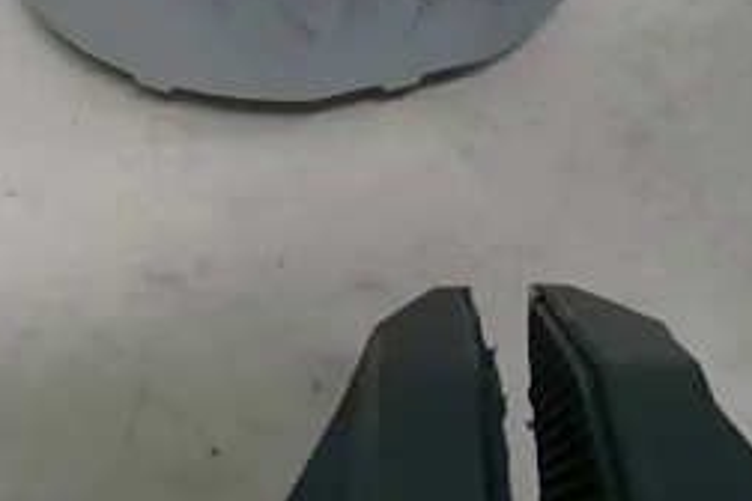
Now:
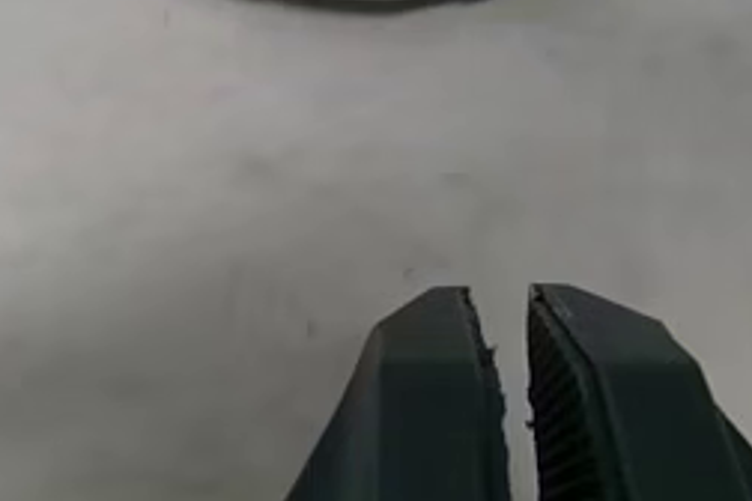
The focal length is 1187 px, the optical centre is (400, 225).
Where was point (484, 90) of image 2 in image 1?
[398, 192]
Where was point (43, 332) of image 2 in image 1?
out of view
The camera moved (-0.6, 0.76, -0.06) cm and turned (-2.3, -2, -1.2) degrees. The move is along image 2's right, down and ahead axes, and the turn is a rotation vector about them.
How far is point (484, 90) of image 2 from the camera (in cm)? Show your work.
Match in image 1: (398, 192)
Lens distortion: small
Corrected for the turn = (398, 192) rotated by (2.3, 2, 1.2) degrees = (441, 145)
Parallax in y = 145 − 90 = 55 px
Pixels from centre = 145 − 225 = -80 px
Depth = (focal length × move down − pixels from centre × move ahead) ÷ parallax = (1187 × 0.76 − (-80) × (-0.06)) ÷ 55 = (902.12 − 4.8) ÷ 55 = 897.32 ÷ 55 = 16.3 cm
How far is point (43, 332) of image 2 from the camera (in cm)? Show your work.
Match in image 1: out of view, so can't triangulate
Estimated depth ≈ 13.1 cm
